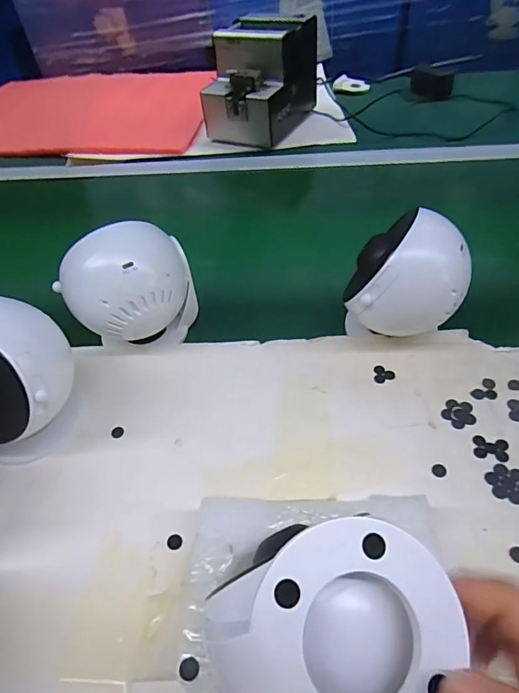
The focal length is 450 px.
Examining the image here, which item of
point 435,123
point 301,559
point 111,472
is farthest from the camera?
point 435,123

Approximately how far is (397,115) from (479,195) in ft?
1.897

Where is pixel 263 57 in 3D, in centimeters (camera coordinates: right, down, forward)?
(0.6, -44.4, 68.9)

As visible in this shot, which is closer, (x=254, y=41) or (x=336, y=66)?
(x=254, y=41)

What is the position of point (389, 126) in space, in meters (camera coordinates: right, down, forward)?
(0.237, -0.400, 0.815)

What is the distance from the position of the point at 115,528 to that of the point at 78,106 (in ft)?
2.819

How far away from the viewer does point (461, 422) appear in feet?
1.190

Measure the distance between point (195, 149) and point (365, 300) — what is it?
530 millimetres

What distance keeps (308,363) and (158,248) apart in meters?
0.164

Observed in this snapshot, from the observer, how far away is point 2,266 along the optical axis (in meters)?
1.249

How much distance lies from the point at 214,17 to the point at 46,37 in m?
0.385

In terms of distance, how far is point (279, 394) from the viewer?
387 mm

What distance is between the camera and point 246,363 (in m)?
0.406

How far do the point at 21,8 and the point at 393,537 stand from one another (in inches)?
49.21

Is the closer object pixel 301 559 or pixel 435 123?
pixel 301 559

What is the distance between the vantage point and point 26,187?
3.650ft

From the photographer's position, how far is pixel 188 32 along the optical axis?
99.4 centimetres

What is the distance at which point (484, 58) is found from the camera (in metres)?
0.966

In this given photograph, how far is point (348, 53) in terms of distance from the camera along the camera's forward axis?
3.271 ft

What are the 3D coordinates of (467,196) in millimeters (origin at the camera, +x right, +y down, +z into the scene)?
(591, -426, 1271)

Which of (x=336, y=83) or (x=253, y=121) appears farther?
(x=336, y=83)

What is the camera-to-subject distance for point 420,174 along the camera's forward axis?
4.181 feet

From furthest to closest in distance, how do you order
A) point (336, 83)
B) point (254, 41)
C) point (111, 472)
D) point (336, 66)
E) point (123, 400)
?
1. point (336, 66)
2. point (336, 83)
3. point (254, 41)
4. point (123, 400)
5. point (111, 472)
